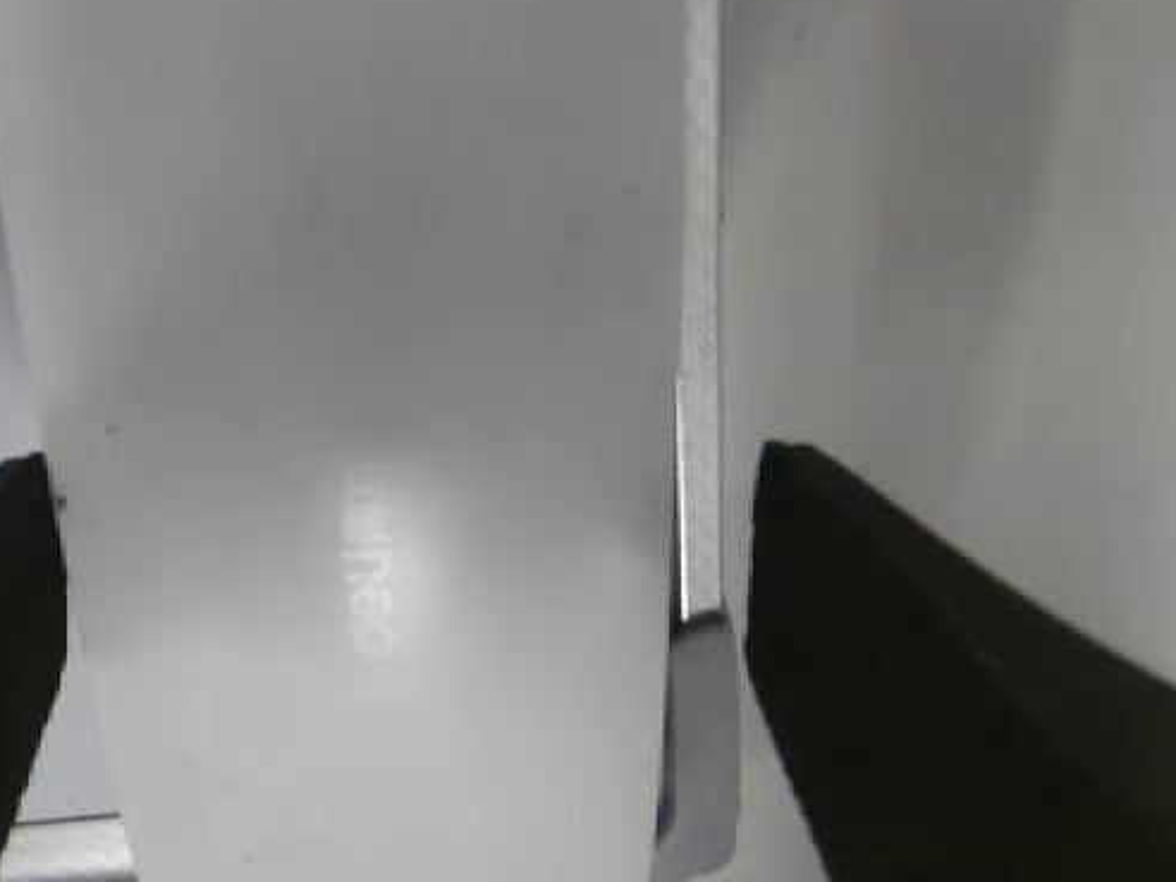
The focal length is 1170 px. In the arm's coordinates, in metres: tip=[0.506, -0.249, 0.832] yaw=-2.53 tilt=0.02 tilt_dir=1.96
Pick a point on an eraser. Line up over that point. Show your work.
Eraser: at (343, 206)
Spot straight below the gripper: (405, 530)
Offset right in the image: about -0.006 m
Offset up in the image: about 0.036 m
Image right, in the arm's axes = (cos(yaw), sin(yaw)) = (cos(-2.53), sin(-2.53)) = (-0.819, -0.574)
Image up, in the arm's axes = (-sin(yaw), cos(yaw)) = (0.574, -0.819)
Move = offset right * image right + offset up * image up = -0.006 * (-0.819, -0.574) + 0.036 * (0.574, -0.819) = (0.026, -0.026) m
Goal = tip + move = (0.506, -0.249) + (0.026, -0.026) = (0.532, -0.275) m
Length of the move = sqrt(0.026^2 + (-0.026)^2) = 0.037 m
Already lined up (within 0.02 m)? 0.037 >= 0.02, so no
